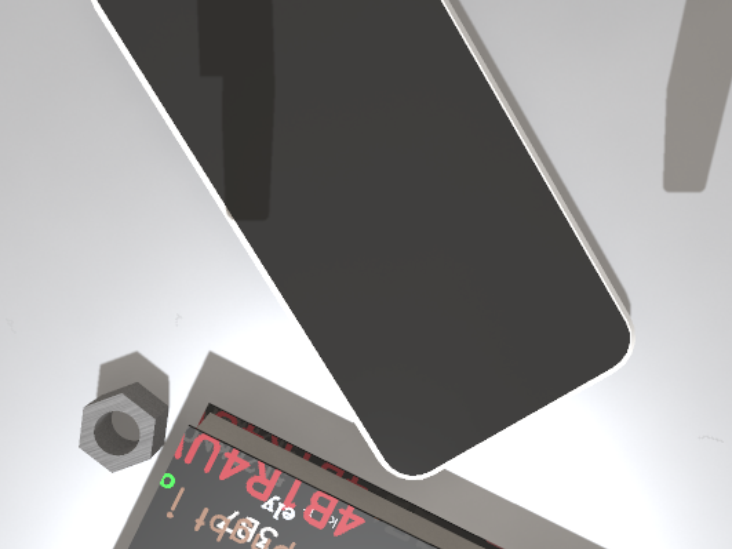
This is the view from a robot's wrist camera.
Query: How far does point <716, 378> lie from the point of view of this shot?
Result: ~0.171 meters
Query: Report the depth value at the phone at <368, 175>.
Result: ~0.160 meters
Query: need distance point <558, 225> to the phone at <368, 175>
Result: ~0.050 meters
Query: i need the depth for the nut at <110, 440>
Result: ~0.178 meters
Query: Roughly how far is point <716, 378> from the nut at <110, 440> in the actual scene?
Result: ~0.167 meters
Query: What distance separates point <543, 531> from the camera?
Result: ~0.179 meters
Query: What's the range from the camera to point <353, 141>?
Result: ~0.160 meters
